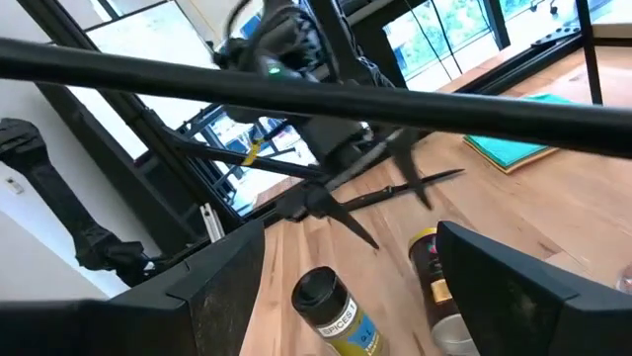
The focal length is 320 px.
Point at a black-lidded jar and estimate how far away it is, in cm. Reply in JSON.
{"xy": [326, 306], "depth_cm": 24.5}
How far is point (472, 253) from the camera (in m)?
0.084
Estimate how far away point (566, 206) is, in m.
0.324
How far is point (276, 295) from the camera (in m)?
0.457
